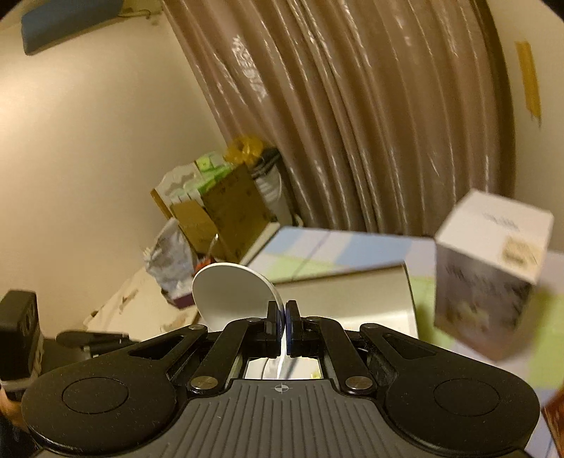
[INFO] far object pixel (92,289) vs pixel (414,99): pixel (92,289)
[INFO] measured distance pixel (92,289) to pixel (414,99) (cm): 216
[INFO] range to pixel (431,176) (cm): 124
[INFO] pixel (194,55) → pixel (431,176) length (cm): 175
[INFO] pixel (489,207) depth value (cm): 26
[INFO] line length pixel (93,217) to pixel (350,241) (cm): 154
